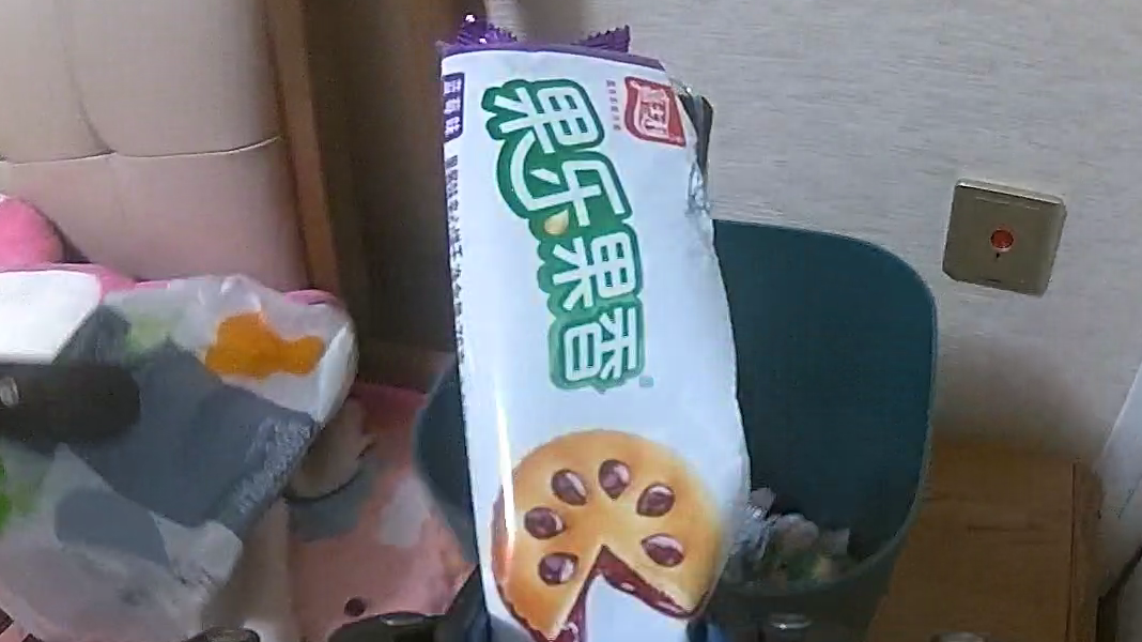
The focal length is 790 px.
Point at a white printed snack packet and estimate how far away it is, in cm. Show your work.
Pixel: (606, 446)
Edges: (466, 421), (736, 403)
Span in the image = sqrt((736 - 466)**2 + (421 - 403)**2) = 271 px
True span ~ 4.2 cm
Depth = focal length * true span / span in the image = 790 * 4.2 / 271 = 12.2 cm
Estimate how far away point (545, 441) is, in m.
0.116
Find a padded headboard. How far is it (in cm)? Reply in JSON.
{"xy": [209, 83], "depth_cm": 53.7}
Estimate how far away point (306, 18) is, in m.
0.499
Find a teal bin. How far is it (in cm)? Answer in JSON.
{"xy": [832, 321], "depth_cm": 43.7}
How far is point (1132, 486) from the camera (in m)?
0.563
